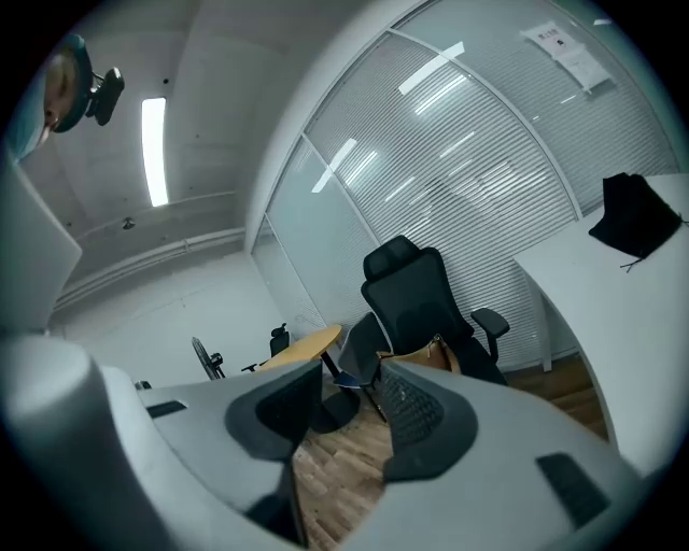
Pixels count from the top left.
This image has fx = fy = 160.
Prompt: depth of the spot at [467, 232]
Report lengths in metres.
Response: Close to 0.721 m.

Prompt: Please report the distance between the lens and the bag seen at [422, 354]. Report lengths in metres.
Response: Around 0.606 m.

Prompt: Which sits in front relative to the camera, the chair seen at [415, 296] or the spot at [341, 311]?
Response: The chair seen at [415, 296], I think.

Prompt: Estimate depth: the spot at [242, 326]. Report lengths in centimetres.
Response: Approximately 219.1 cm.

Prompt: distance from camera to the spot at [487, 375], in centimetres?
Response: Approximately 50.0 cm.

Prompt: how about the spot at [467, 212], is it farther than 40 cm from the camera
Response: yep

